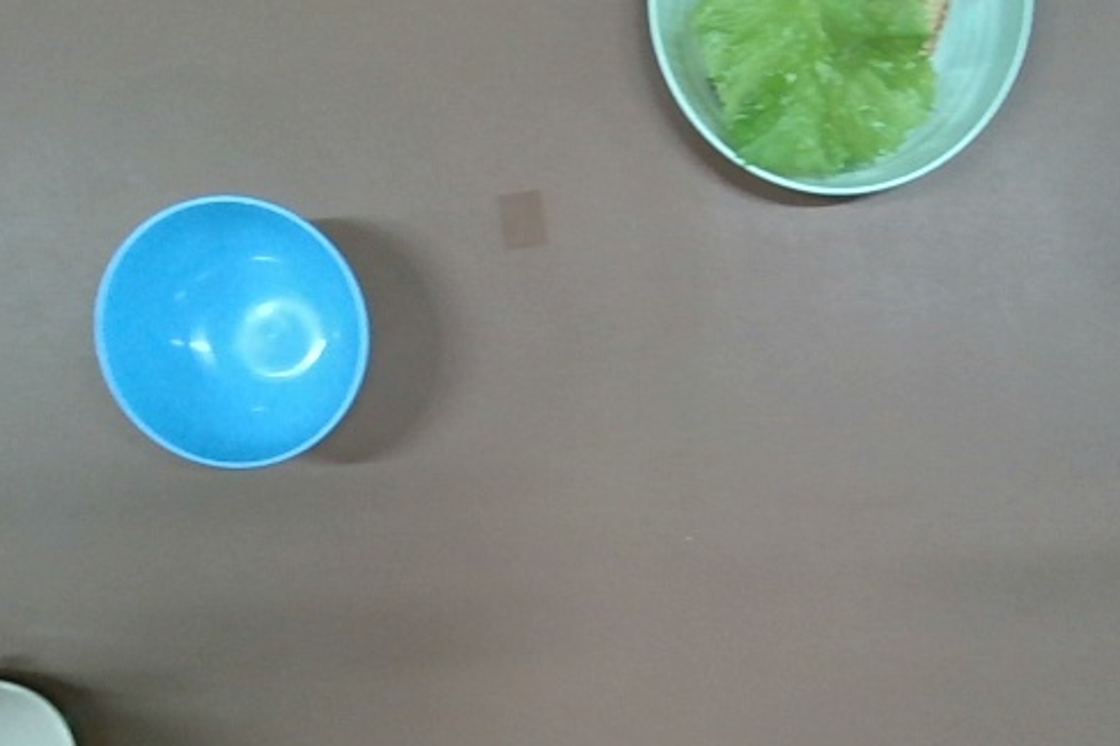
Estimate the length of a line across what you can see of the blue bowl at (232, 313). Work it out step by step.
True size ~ 14.1 cm
Edges: (133, 233), (330, 429)
Apparent size = sqrt((330 - 133)**2 + (429 - 233)**2) = 278 px
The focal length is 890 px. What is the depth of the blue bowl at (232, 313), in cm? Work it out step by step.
Depth = focal length * true size / apparent size = 890 * 14.1 / 278 = 45.1 cm
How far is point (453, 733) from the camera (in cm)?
52.5
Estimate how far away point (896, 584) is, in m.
0.519
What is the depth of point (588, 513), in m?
0.509
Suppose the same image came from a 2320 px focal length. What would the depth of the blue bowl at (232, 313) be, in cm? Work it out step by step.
Depth = focal length * true size / apparent size = 2320 * 14.1 / 278 = 117.7 cm
